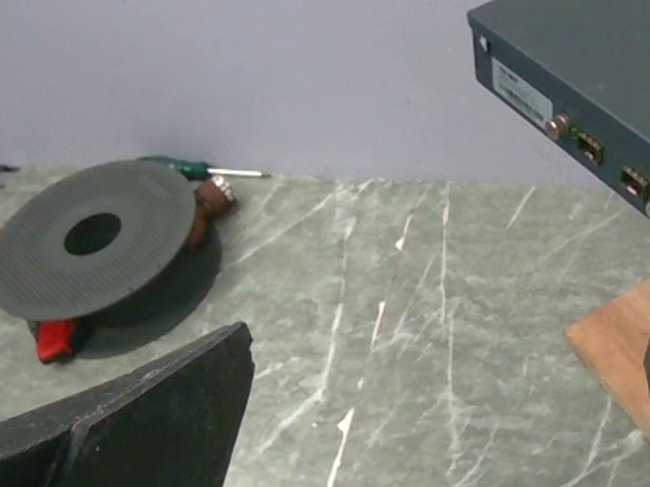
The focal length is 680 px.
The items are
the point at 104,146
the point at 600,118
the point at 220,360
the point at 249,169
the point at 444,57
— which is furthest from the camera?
the point at 104,146

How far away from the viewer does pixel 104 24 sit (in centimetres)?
72.8

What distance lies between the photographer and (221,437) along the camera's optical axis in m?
0.141

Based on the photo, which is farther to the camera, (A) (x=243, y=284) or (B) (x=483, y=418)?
(A) (x=243, y=284)

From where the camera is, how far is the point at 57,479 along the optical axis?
9.0 cm

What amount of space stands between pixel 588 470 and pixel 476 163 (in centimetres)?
33.4

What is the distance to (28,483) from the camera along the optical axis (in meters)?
0.085

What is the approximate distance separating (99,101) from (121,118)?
28 mm

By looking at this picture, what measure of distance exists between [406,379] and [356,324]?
7.9 cm

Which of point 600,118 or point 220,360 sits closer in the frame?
point 220,360

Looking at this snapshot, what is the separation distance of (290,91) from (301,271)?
0.599ft

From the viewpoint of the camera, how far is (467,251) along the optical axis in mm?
655

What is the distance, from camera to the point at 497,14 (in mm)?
338

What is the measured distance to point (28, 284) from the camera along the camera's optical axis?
67.9 centimetres

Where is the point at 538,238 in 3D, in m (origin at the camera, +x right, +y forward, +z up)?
(0.208, 0.641, 0.005)

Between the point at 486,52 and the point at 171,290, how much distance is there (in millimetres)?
458

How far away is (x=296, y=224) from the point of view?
0.740m

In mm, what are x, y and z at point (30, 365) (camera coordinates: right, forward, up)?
(-270, 705, -115)

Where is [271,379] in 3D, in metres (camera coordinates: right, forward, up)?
(-0.044, 0.620, -0.120)

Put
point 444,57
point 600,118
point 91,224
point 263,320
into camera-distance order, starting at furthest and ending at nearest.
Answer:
1. point 91,224
2. point 263,320
3. point 444,57
4. point 600,118

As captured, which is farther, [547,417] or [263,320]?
[263,320]

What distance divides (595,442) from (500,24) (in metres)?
0.335

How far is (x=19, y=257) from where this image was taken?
70.7 cm
